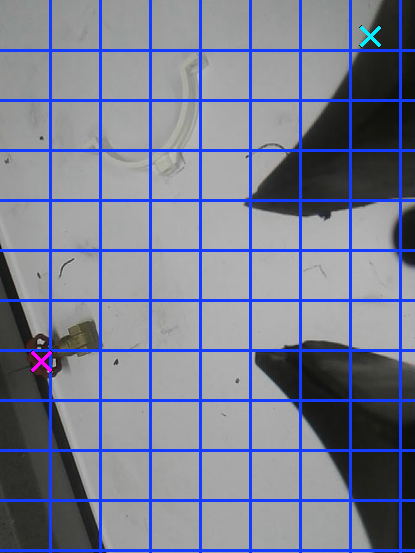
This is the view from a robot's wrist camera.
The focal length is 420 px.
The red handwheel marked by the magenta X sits 18.3 inches from the camera.
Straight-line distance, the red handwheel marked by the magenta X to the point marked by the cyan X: 18.1 inches.
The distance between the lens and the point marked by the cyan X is 2.6 inches.
